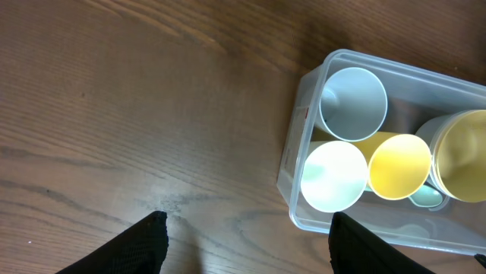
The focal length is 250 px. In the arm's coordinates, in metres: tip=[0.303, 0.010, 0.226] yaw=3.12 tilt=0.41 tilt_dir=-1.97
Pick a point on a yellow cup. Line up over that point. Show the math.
Yellow cup: at (396, 152)
Spot straight below the gripper: (217, 148)
Error right in the image ≈ 0.200 m
Error up in the image ≈ 0.002 m
Image right, in the arm's axes = (cos(yaw), sin(yaw)) = (cos(3.12), sin(3.12)) = (-1.000, 0.022)
Image up, in the arm's axes = (-sin(yaw), cos(yaw)) = (-0.022, -1.000)
Move = error right * image right + error up * image up = 0.200 * (-1.000, 0.022) + 0.002 * (-0.022, -1.000) = (-0.200, 0.002) m
Goal = tip + move = (0.303, 0.010) + (-0.200, 0.002) = (0.103, 0.012) m
Length of the move = sqrt((-0.200)^2 + 0.002^2) = 0.200 m
Lined up before the move (within 0.02 m)? 0.200 >= 0.02, so no
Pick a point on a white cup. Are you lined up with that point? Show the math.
White cup: at (336, 173)
Spot straight below the gripper: (217, 148)
Error right in the image ≈ 0.123 m
Error up in the image ≈ -0.018 m
Image right, in the arm's axes = (cos(yaw), sin(yaw)) = (cos(3.12), sin(3.12)) = (-1.000, 0.022)
Image up, in the arm's axes = (-sin(yaw), cos(yaw)) = (-0.022, -1.000)
Move = error right * image right + error up * image up = 0.123 * (-1.000, 0.022) + (-0.018) * (-0.022, -1.000) = (-0.123, 0.021) m
Goal = tip + move = (0.303, 0.010) + (-0.123, 0.021) = (0.180, 0.031) m
Length of the move = sqrt((-0.123)^2 + 0.021^2) = 0.125 m
Lined up (within 0.02 m)? 0.125 >= 0.02, so no
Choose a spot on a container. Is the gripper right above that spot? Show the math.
Container: at (429, 95)
Spot straight below the gripper: (217, 148)
Error right in the image ≈ 0.267 m
Error up in the image ≈ 0.071 m
Image right, in the arm's axes = (cos(yaw), sin(yaw)) = (cos(3.12), sin(3.12)) = (-1.000, 0.022)
Image up, in the arm's axes = (-sin(yaw), cos(yaw)) = (-0.022, -1.000)
Move = error right * image right + error up * image up = 0.267 * (-1.000, 0.022) + 0.071 * (-0.022, -1.000) = (-0.269, -0.065) m
Goal = tip + move = (0.303, 0.010) + (-0.269, -0.065) = (0.034, -0.055) m
Length of the move = sqrt((-0.269)^2 + (-0.065)^2) = 0.277 m
Lined up (within 0.02 m)? 0.277 >= 0.02, so no
